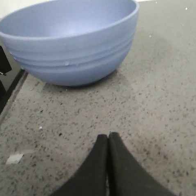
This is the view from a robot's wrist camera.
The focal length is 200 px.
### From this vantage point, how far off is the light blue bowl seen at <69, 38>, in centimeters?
15.7

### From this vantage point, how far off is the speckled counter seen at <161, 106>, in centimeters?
18.8

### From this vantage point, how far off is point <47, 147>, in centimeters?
16.8

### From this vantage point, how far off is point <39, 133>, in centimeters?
18.2

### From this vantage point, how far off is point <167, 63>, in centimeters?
24.9

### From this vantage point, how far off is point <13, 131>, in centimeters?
18.8

